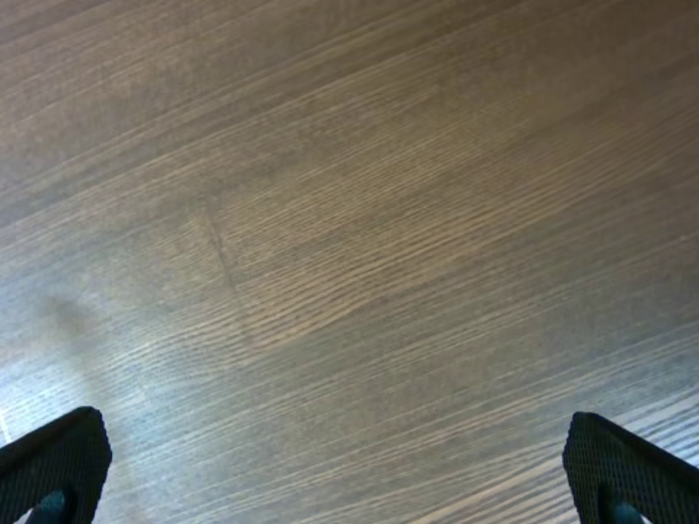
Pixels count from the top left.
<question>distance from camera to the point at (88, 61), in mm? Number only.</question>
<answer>323</answer>
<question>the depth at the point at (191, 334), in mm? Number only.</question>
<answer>289</answer>
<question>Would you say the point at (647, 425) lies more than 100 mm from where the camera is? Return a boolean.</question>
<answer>True</answer>
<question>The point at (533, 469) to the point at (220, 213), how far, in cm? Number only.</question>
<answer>23.8</answer>
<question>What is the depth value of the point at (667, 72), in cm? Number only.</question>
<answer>29.0</answer>
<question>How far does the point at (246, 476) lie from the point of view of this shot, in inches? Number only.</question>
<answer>10.8</answer>
